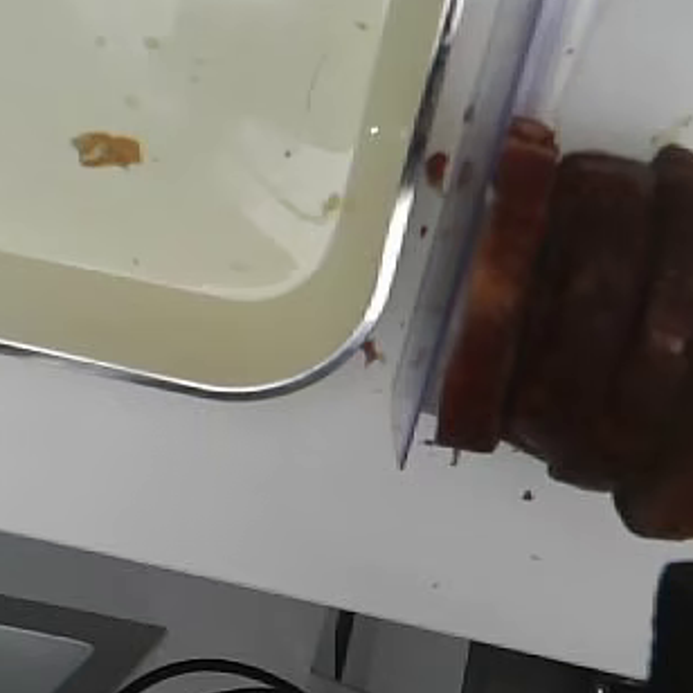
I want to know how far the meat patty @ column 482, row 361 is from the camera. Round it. roughly 16 cm
